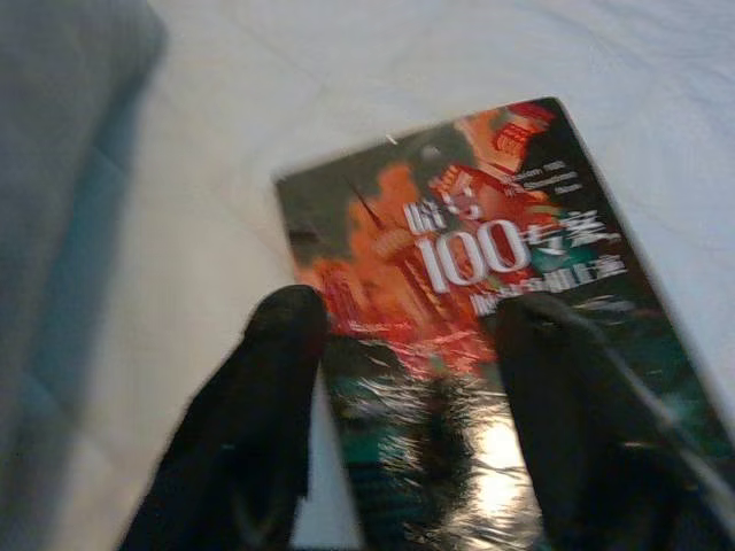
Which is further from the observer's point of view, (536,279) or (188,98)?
(188,98)

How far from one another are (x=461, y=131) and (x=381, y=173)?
0.152ft

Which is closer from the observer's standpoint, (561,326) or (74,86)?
(561,326)

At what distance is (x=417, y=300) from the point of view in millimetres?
200

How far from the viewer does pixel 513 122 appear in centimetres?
23.2

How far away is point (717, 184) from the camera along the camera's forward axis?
0.246 metres

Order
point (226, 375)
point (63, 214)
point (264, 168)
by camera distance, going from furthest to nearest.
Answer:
point (264, 168), point (63, 214), point (226, 375)

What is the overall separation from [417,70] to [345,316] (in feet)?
0.526

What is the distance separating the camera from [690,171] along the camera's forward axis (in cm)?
24.9

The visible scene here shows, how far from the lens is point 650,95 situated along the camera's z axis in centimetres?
26.9

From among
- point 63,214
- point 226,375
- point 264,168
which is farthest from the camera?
point 264,168

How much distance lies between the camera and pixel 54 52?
0.562 feet

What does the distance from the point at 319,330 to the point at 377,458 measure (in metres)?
0.098

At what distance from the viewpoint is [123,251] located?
0.224 metres

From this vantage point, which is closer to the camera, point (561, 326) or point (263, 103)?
point (561, 326)

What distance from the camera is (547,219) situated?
20.9 centimetres

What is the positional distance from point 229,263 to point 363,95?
12.2 centimetres

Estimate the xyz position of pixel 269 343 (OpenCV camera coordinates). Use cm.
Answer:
(-1.7, 1.1, 7.7)

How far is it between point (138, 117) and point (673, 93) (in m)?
0.302

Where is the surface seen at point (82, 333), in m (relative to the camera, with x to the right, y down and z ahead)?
(-0.128, 0.024, 0.207)

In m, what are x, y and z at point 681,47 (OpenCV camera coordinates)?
(0.188, -0.140, 0.284)

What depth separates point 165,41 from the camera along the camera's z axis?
0.274m

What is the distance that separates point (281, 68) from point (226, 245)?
11.7cm
